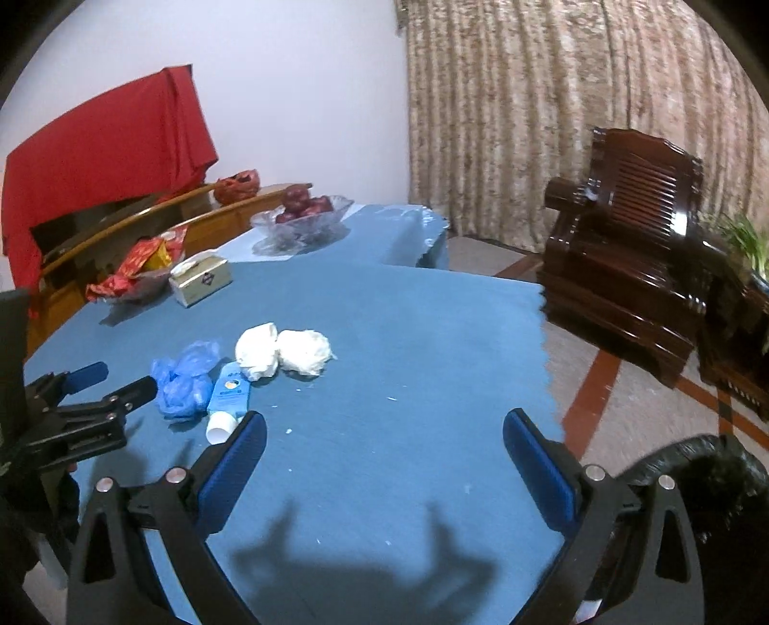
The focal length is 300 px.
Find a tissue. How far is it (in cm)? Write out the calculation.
Pixel: (305, 350)
Opposite edges: (279, 353), (332, 353)
Span in pixels = 332 − 279 = 53 px
Real span ≈ 5.8 cm
Depth = focal length × real span ÷ span in pixels = 300 × 5.8 ÷ 53 = 32.8 cm
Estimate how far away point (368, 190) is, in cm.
214.2
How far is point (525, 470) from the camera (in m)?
0.08
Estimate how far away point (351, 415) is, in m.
0.26
